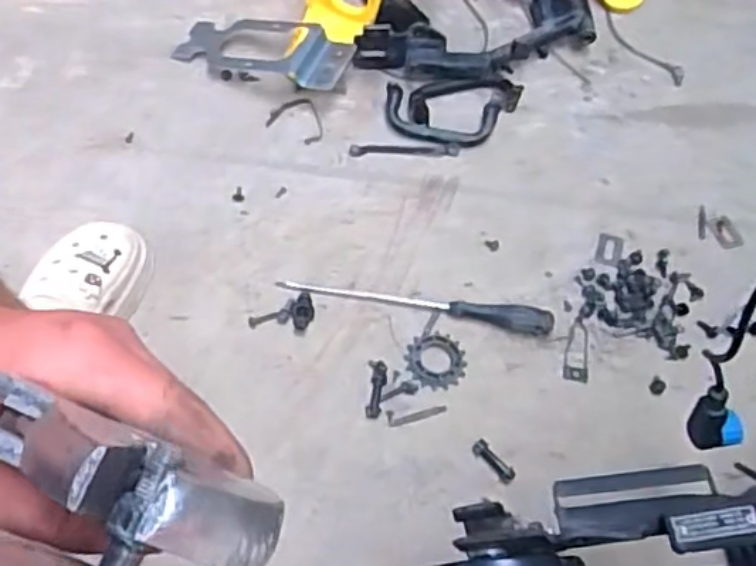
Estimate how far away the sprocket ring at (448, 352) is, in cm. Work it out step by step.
Opposite edges: (405, 362), (466, 362)
True size parallel to the image plane ≈ 6.6 cm
Size in pixels = 466 − 405 = 61 px
Focal length ≈ 800 px
Depth = focal length × true size ÷ size in pixels = 800 × 6.6 ÷ 61 = 86.6 cm
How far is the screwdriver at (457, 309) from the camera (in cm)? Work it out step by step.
Opposite edges: (276, 282), (554, 328)
True size parallel to the image plane ≈ 31.7 cm
Size in pixels = √((554 − 276)² + (328 − 282)²) = 282 px
Depth = focal length × true size ÷ size in pixels = 800 × 31.7 ÷ 282 = 89.9 cm
